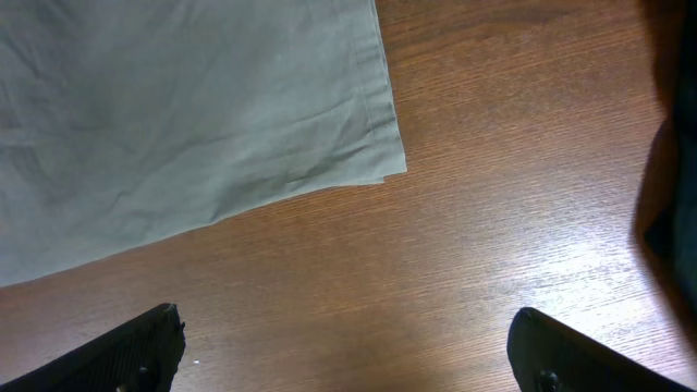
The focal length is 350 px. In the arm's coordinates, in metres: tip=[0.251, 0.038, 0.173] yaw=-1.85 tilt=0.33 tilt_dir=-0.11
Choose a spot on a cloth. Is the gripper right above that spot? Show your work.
Cloth: at (194, 109)
Spot straight below the gripper: (360, 213)
Offset right in the picture ~ -0.132 m
Offset up in the picture ~ 0.082 m
Picture right, in the arm's axes = (cos(yaw), sin(yaw)) = (cos(-1.85), sin(-1.85)) = (-0.276, -0.961)
Picture up, in the arm's axes = (-sin(yaw), cos(yaw)) = (0.961, -0.276)
Move = offset right * picture right + offset up * picture up = -0.132 * (-0.276, -0.961) + 0.082 * (0.961, -0.276) = (0.115, 0.104) m
Goal = tip + move = (0.251, 0.038) + (0.115, 0.104) = (0.366, 0.142) m
Distance to move = sqrt(0.115**2 + 0.104**2) = 0.155 m
Lined up (within 0.02 m)? 0.155 >= 0.02, so no
